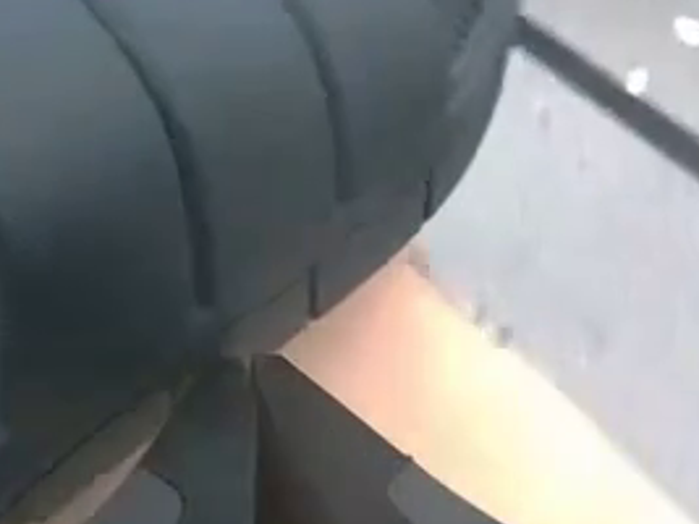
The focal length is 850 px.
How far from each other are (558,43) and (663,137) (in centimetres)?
22.6

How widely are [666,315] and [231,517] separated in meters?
1.248

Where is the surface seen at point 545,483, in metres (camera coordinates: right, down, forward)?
(0.029, 0.034, 0.141)

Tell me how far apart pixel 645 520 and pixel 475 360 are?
1.33 inches

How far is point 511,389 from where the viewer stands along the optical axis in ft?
0.485

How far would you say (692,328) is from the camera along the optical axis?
123.6 cm

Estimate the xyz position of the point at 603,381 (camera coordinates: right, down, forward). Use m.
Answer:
(0.312, 0.151, 1.176)

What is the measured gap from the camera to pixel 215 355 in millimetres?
110

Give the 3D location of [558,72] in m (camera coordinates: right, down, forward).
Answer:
(0.321, -0.304, 1.442)

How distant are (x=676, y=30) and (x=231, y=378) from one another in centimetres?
158.4

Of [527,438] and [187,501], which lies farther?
[527,438]

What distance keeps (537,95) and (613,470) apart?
4.339 ft

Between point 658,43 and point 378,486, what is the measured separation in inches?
61.47

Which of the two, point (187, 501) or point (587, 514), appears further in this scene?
point (587, 514)

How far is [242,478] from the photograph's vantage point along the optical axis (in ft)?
0.238

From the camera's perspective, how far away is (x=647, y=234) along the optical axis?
130.4 centimetres

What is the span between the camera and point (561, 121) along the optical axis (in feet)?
4.556

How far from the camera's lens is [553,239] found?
1275 mm

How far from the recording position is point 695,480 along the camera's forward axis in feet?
3.711

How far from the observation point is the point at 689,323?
124.0cm
